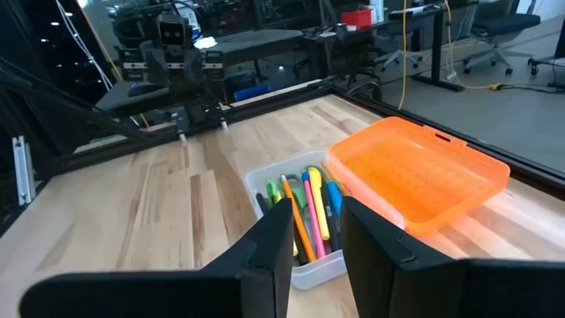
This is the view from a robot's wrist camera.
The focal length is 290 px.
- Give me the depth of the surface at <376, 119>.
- around 24 inches
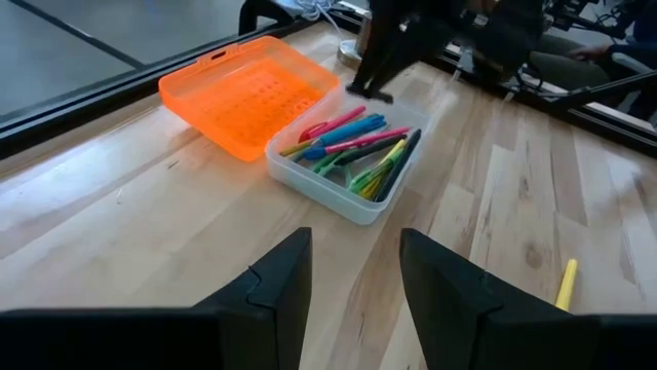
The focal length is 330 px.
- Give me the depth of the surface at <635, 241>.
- around 16 inches
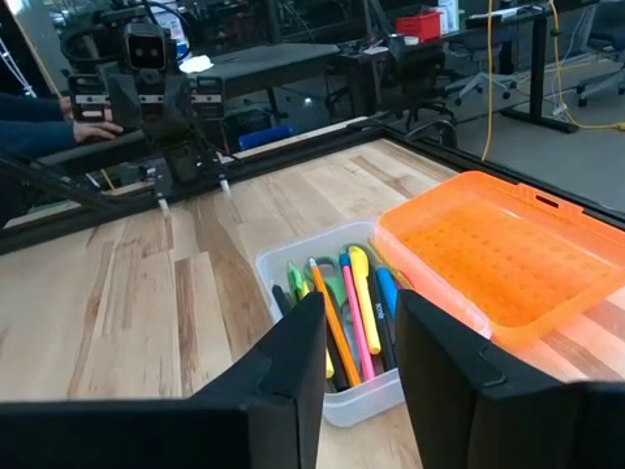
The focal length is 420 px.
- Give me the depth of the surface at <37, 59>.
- around 118 inches
